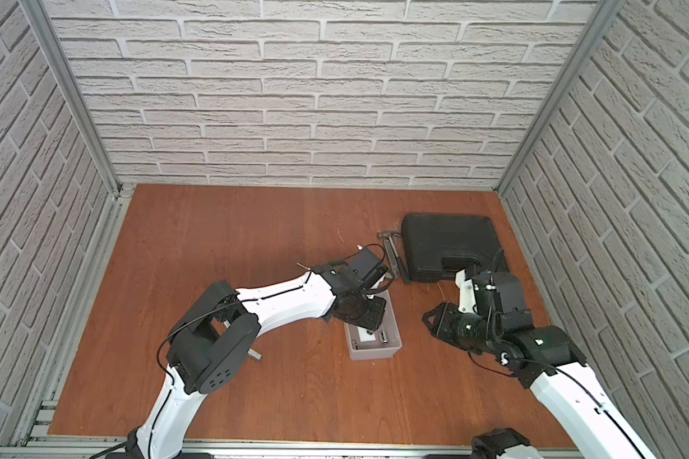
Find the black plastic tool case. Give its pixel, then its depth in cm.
(429, 240), 105.2 cm
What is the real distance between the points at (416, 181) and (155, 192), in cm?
80.1
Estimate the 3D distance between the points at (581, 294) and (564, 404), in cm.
56.3
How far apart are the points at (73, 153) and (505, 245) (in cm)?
117.0
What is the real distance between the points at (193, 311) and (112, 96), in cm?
72.8
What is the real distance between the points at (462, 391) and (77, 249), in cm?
99.1
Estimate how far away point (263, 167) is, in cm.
122.0
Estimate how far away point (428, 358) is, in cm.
90.3
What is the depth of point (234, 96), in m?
1.036
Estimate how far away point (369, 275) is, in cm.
74.0
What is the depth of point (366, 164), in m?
1.205
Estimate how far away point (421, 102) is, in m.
1.046
